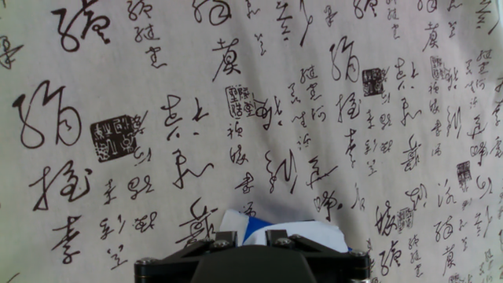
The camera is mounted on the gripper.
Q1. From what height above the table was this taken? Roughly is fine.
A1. It's 30 centimetres up.

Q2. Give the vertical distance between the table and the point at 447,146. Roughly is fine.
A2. It's 0 centimetres up.

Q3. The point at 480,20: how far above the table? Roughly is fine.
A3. Its height is 2 centimetres.

